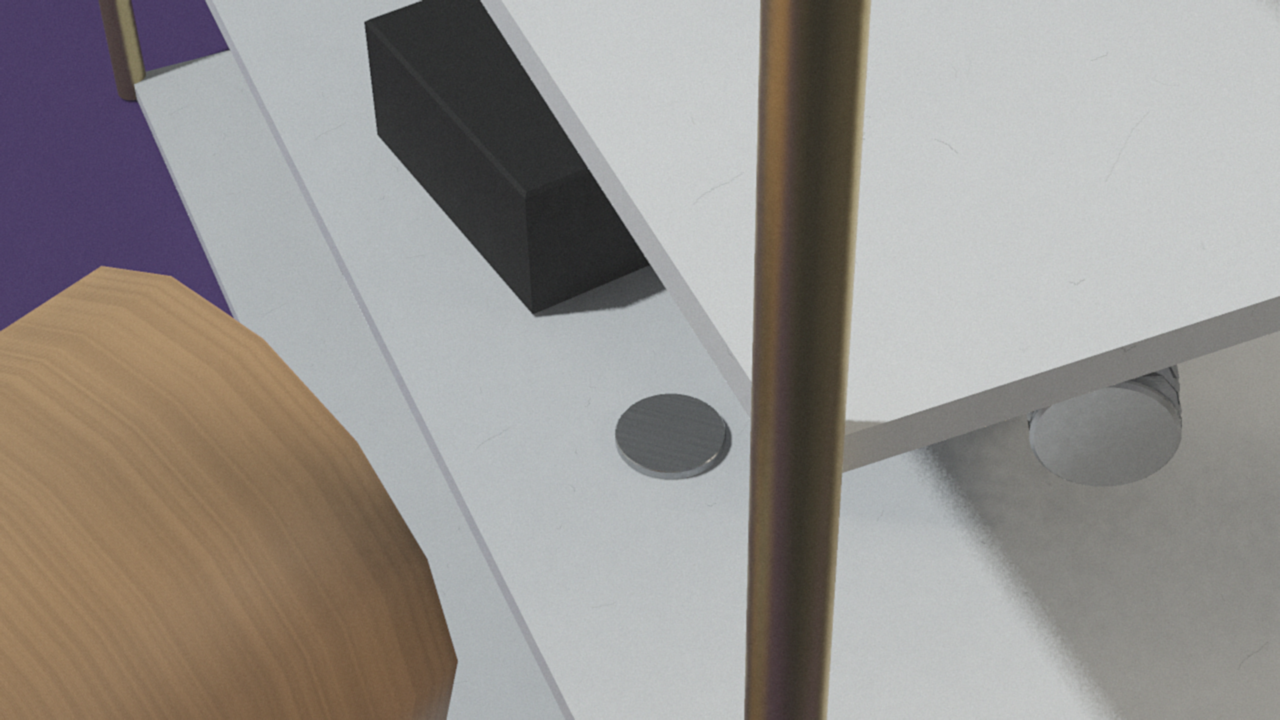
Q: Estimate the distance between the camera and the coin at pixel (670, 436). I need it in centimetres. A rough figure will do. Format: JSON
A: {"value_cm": 43}
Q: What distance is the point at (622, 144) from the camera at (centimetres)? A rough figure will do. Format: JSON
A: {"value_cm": 28}
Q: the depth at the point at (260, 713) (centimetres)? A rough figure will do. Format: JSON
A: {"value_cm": 24}
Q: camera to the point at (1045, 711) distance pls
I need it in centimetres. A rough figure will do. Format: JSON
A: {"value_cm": 39}
